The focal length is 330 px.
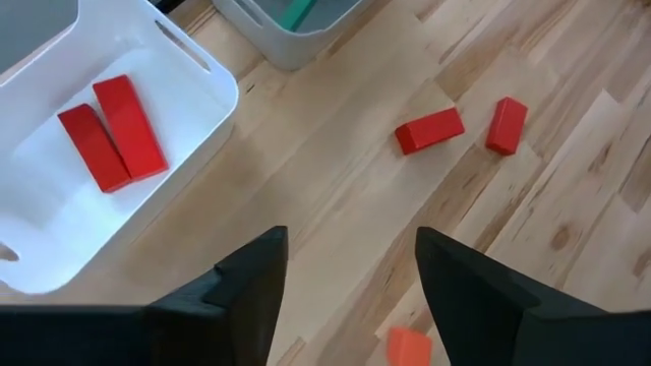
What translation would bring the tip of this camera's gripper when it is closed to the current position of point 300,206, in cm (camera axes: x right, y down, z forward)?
(-3.6, 0.1, 21.3)

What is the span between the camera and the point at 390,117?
0.355 m

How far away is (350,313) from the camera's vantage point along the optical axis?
0.320 meters

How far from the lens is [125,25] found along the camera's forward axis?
27.9 cm

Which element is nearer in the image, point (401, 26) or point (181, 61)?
point (181, 61)

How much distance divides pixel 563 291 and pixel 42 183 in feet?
1.757

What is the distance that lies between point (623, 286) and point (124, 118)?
571 mm

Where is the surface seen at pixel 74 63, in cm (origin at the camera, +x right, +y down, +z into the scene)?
(-20.8, -10.1, 26.8)

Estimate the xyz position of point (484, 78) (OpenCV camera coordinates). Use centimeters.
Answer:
(18.6, -12.7, 38.7)

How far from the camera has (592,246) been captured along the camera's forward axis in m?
0.389

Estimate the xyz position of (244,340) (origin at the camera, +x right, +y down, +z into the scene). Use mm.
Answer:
(-16, 30, 64)

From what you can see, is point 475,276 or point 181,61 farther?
point 181,61

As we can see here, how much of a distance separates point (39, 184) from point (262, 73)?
0.218 meters

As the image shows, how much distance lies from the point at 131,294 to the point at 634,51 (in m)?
0.665

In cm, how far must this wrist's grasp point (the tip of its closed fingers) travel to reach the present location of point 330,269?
22.0

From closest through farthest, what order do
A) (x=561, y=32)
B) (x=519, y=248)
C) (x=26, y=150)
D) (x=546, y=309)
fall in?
(x=546, y=309)
(x=26, y=150)
(x=519, y=248)
(x=561, y=32)

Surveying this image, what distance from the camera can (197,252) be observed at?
0.297 meters

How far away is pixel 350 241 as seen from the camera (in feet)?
1.078

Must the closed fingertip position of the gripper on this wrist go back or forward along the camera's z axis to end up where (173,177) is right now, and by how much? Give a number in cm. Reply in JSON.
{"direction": "forward", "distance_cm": 12.6}

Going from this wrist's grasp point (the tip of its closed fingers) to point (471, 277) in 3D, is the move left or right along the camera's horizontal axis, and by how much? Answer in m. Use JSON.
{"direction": "right", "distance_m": 0.023}

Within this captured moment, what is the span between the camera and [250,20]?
29.3 cm

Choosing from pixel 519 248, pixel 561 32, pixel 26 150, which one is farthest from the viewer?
pixel 561 32

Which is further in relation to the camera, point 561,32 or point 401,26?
point 561,32

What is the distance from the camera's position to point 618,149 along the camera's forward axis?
416 mm

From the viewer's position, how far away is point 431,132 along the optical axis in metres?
0.331

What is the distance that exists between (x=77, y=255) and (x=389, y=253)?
11.08 inches

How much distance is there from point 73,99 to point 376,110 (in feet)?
0.937
